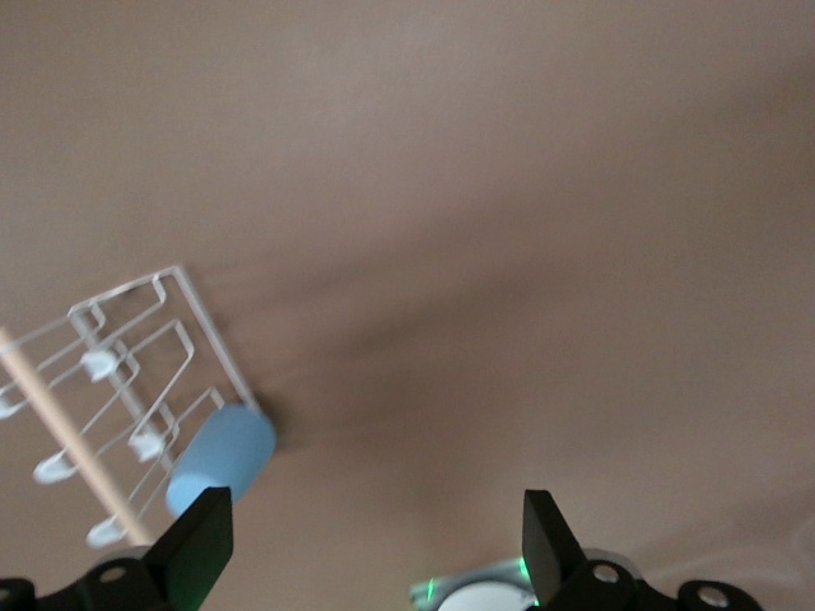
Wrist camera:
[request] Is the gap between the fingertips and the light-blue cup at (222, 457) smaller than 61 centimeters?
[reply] yes
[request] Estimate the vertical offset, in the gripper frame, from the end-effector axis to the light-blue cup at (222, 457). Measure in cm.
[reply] down: 11 centimeters
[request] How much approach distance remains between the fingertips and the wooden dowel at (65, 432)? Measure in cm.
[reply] 22 centimeters
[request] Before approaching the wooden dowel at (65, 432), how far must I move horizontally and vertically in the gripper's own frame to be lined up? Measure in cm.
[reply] left: 27 centimeters and down: 5 centimeters
